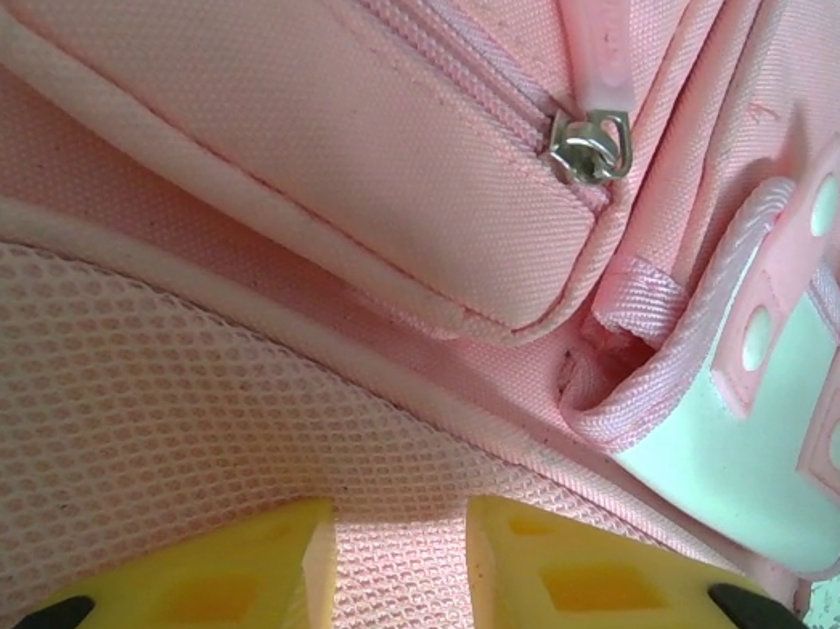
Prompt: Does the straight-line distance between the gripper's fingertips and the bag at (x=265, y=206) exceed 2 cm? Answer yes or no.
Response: yes

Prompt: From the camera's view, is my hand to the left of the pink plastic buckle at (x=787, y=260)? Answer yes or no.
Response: yes

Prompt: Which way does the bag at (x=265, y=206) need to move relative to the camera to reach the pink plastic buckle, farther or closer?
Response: farther

